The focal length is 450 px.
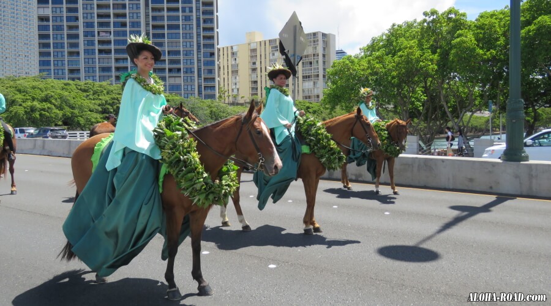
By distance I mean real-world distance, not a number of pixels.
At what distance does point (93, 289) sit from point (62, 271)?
0.93 meters

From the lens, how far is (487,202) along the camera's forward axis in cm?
1078

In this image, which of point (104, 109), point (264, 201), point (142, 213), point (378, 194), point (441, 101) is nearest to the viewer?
point (142, 213)

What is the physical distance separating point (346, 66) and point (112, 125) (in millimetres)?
31898

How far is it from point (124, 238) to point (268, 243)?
294 centimetres

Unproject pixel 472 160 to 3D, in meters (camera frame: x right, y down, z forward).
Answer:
(5.59, 0.22, 12.84)

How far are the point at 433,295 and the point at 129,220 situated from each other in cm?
338

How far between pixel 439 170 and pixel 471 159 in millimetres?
955

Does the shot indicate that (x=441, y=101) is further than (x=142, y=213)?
Yes

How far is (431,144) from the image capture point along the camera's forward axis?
30578 millimetres

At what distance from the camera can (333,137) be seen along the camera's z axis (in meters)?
8.55

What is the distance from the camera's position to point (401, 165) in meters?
14.2

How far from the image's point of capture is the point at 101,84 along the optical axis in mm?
77000

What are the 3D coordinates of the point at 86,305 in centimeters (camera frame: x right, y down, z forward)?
(-201, 163, 482)

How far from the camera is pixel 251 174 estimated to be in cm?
1684

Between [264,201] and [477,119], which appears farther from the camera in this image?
[477,119]

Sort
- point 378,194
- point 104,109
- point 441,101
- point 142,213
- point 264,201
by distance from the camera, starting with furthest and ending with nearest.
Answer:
point 104,109, point 441,101, point 378,194, point 264,201, point 142,213

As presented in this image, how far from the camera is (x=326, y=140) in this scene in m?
7.96

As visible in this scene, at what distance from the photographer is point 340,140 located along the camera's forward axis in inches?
339

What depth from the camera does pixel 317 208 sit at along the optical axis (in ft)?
33.1

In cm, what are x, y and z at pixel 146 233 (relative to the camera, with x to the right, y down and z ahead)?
(-136, 85, 475)

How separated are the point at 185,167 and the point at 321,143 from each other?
3652mm

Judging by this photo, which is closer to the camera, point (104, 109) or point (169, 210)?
point (169, 210)
